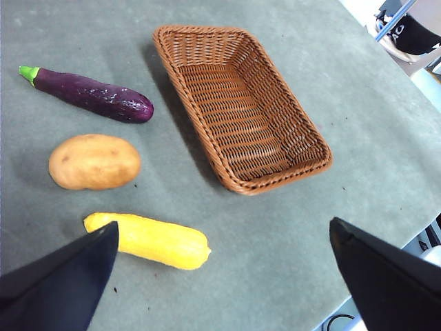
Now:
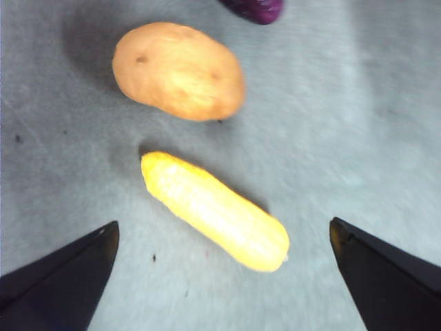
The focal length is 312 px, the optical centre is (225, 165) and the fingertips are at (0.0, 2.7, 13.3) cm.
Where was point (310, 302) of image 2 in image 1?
[251, 285]
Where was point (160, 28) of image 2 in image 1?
[72, 139]
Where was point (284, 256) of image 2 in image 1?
[207, 249]
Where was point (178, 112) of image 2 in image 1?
[99, 183]
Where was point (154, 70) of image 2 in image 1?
[74, 161]
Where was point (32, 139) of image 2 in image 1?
[7, 235]
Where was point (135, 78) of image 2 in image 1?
[64, 170]
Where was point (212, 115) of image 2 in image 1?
[123, 177]
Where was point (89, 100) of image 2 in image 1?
[40, 200]
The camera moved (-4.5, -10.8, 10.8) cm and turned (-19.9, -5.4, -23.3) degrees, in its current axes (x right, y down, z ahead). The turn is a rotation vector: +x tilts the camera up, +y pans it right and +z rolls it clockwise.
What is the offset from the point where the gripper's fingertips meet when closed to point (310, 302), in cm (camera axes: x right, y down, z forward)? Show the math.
Match in image 1: (251, 285)
Lens distortion: small
Corrected for the turn = (251, 285) rotated by (19.9, 5.4, 23.3) degrees = (252, 180)
Parallax in y = 180 - 302 = -122 px
Pixels from centre = 180 - 165 = 15 px
Depth = (focal length · move down - pixels from centre · move ahead) / parallax = (312 · (-10.8) - 15 · 10.8) / (-122) = (-3369.6 - 162) / (-122) = -3531.6 / (-122) = 28.9 cm
Right of the camera ≈ 7.8 cm
Down from the camera ≈ 12.5 cm
From the fingertips = (right, down, depth) - fingertips = (7.8, 12.5, 28.9) - (0.0, 2.7, 13.3) = (7.8, 9.8, 15.6) cm
If I closed now, would that point be between the fingertips? no
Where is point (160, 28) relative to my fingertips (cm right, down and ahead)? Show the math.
Match in image 1: (72, 139)
Lens distortion: small
Corrected for the turn = (72, 139) rotated by (19.9, 5.4, 23.3) degrees = (137, -33)
Parallax in y = -33 - 28 = -61 px
Pixels from centre = -33 - 165 = -198 px
Depth = (focal length · move down - pixels from centre · move ahead) / parallax = (312 · (-10.8) - (-198) · 10.8) / (-61) = (-3369.6 - (-2138.4)) / (-61) = -1231.2 / (-61) = 20.2 cm
Right of the camera = (x - centre x) · depth / focal length = (160 - 225) · 20.2 / 312 = -4.2 cm
Down from the camera = (y - centre y) · depth / focal length = (28 - 165) · 20.2 / 312 = -8.9 cm
From the fingertips = (right, down, depth) - fingertips = (-4.2, -8.9, 20.2) - (0.0, 2.7, 13.3) = (-4.2, -11.6, 6.9) cm
If I closed now, would that point be between the fingertips? no
